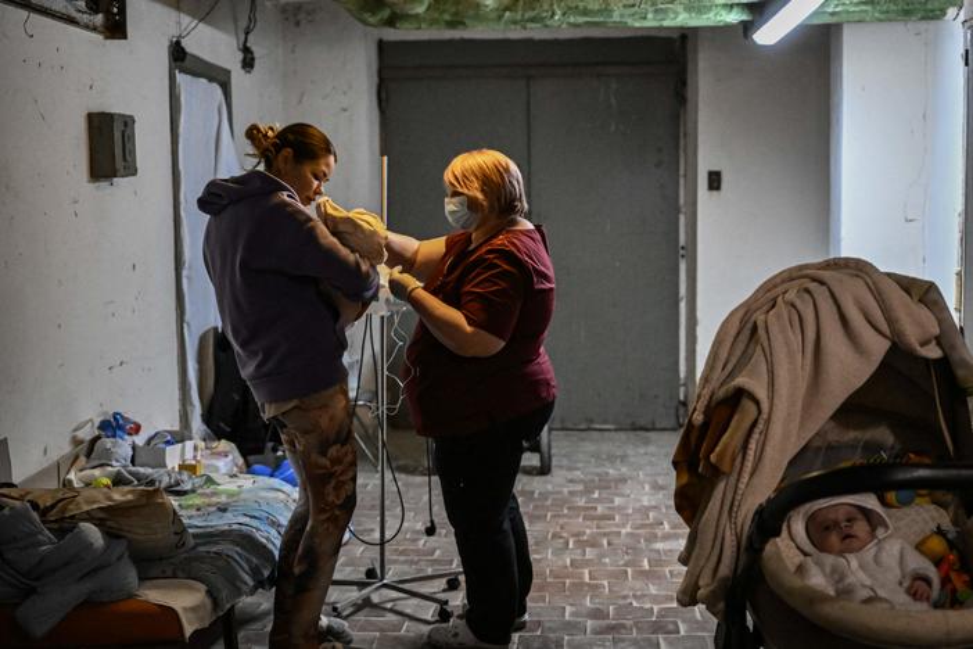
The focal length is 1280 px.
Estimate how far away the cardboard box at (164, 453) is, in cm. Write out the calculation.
Opposite edges: (134, 459), (195, 454)
Real size ≈ 22.7 cm
Apparent size = √((195 − 134)² + (459 − 454)²) = 61 px
Distance = focal length × real size / apparent size = 1280 × 22.7 / 61 = 476.3 cm
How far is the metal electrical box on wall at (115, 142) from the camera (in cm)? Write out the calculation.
Opposite edges: (111, 112), (111, 180)
Real size ≈ 25.1 cm
Apparent size = 180 − 112 = 68 px
Distance = focal length × real size / apparent size = 1280 × 25.1 / 68 = 472.5 cm
